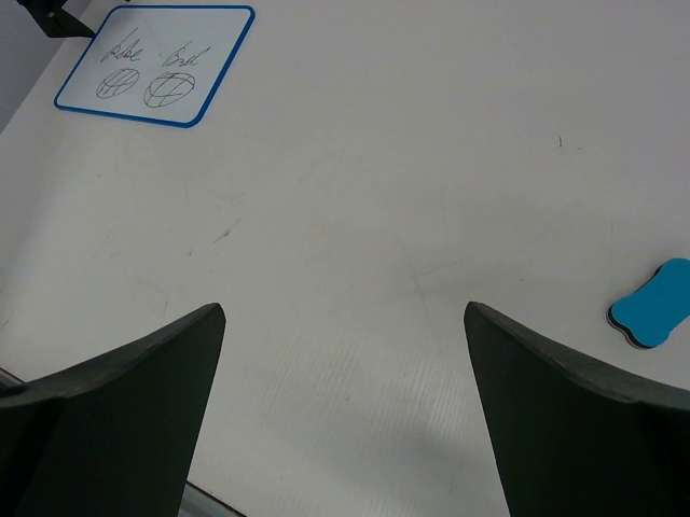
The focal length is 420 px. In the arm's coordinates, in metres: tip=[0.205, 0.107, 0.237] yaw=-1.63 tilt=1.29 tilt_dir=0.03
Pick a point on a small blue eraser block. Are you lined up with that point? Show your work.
Small blue eraser block: at (652, 311)
Going straight down, the gripper lands at: (424, 385)
Offset right in the image ≈ 0.185 m
Offset up in the image ≈ 0.050 m
Image right, in the arm's axes = (cos(yaw), sin(yaw)) = (cos(-1.63), sin(-1.63)) = (-0.059, -0.998)
Image up, in the arm's axes = (-sin(yaw), cos(yaw)) = (0.998, -0.059)
Move = offset right · image right + offset up · image up = 0.185 · (-0.059, -0.998) + 0.050 · (0.998, -0.059) = (0.039, -0.188) m
Goal = tip + move = (0.205, 0.107) + (0.039, -0.188) = (0.244, -0.081) m
Distance to move = √(0.039² + (-0.188)²) = 0.192 m
Lined up (within 0.02 m)? 0.192 ≥ 0.02, so no
